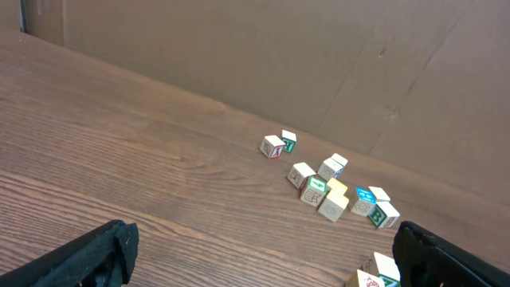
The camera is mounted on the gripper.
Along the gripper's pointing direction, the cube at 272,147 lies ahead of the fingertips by 348 mm.
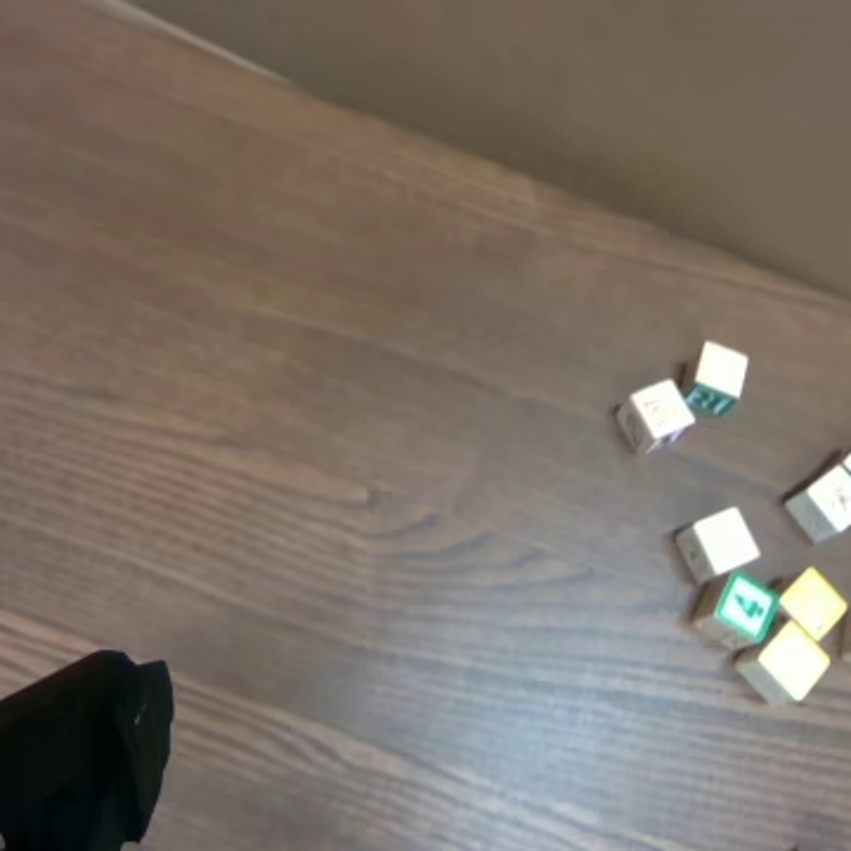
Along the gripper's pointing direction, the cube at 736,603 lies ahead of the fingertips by 257 mm.
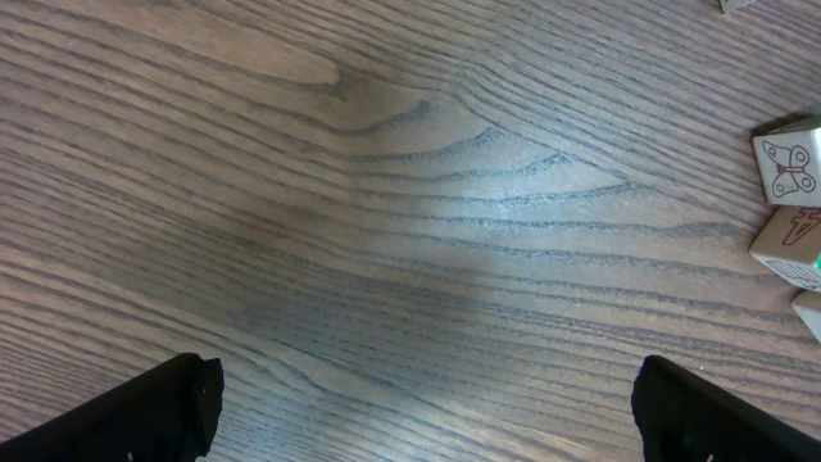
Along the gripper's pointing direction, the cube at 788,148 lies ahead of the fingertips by 90 mm.
